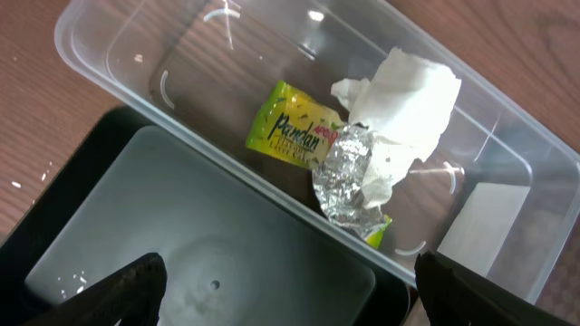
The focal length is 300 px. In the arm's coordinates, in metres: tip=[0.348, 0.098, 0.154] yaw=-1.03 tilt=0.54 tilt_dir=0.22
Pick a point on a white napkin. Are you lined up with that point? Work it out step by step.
White napkin: pixel (400, 104)
Going straight down, the gripper lands at: (255, 212)
Offset right in the image ≈ 0.095 m
Offset up in the image ≈ 0.082 m
Image right, in the arm's axes = (cos(yaw), sin(yaw)) = (cos(-1.03), sin(-1.03)) = (0.515, -0.857)
Image up, in the arm's axes = (-sin(yaw), cos(yaw)) = (0.857, 0.515)
Move = offset right · image right + offset up · image up = 0.095 · (0.515, -0.857) + 0.082 · (0.857, 0.515) = (0.119, -0.039) m
New position = tip + move = (0.348, 0.098) + (0.119, -0.039) = (0.467, 0.059) m
Length of the move = √(0.119² + (-0.039)²) = 0.125 m
Lined up (within 0.02 m)? 0.125 ≥ 0.02, so no
